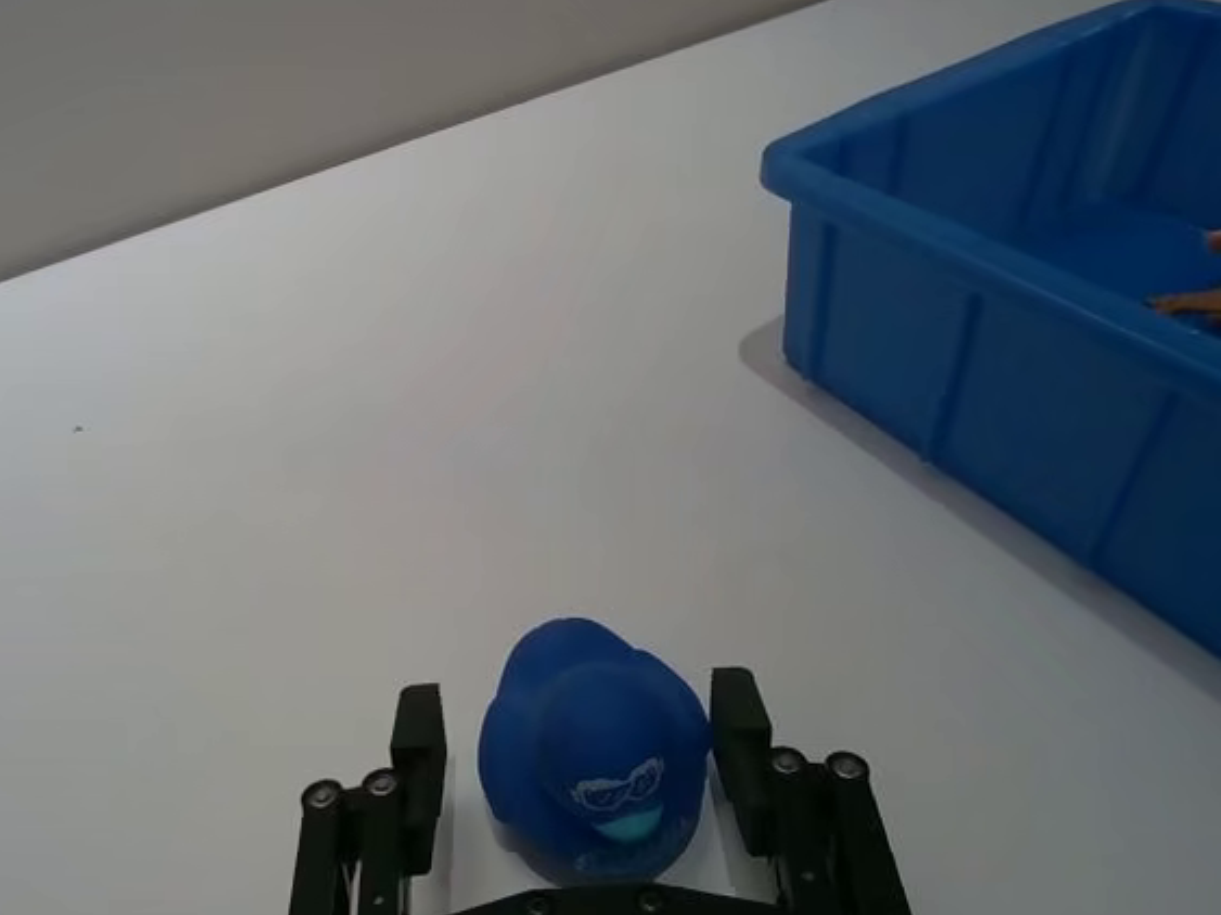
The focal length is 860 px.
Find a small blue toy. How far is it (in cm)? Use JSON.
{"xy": [597, 749], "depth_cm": 14.4}
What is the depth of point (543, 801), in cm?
15.3
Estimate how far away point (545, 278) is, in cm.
32.9
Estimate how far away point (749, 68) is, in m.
0.461
